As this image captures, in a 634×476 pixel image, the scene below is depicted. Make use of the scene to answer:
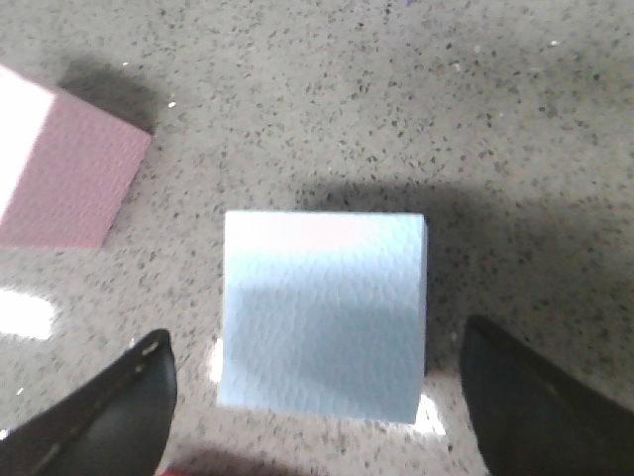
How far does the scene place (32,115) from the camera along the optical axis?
0.17m

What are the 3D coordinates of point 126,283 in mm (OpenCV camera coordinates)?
(-86, 26, 226)

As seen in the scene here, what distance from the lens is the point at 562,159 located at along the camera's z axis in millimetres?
185

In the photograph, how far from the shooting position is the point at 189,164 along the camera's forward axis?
0.726 feet

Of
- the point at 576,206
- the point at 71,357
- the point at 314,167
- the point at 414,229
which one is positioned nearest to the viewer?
the point at 414,229

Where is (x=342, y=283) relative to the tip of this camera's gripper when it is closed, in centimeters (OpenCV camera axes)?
(0.5, -1.6, 2.0)

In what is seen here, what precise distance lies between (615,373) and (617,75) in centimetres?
10.8

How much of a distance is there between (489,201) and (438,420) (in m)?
0.09

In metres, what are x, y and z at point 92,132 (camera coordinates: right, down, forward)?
(-0.085, -0.036, 0.190)

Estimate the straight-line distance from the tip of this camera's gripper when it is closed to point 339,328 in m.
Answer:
0.02

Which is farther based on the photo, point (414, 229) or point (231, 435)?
point (231, 435)

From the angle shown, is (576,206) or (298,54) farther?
(298,54)

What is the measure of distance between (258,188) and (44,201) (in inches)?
3.23

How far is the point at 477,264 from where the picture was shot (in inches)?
7.45

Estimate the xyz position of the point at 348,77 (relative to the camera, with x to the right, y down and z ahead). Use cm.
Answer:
(1.4, -6.3, 20.6)

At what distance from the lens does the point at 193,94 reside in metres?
0.22

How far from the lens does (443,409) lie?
7.46 inches

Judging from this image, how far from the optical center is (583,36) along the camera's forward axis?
18.5 cm

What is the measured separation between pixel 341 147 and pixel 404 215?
0.08 metres

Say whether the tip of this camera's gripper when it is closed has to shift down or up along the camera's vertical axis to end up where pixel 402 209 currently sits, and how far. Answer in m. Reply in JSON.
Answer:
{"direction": "up", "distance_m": 0.039}

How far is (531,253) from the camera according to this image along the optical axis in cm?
18.5

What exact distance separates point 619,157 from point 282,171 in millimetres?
129

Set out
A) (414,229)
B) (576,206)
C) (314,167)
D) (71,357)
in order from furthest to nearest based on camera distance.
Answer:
(71,357) > (314,167) > (576,206) > (414,229)

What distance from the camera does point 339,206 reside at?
0.20 metres

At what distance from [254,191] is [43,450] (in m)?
0.15

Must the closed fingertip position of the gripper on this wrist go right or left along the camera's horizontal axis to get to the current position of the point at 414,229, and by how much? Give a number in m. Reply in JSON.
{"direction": "right", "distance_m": 0.025}
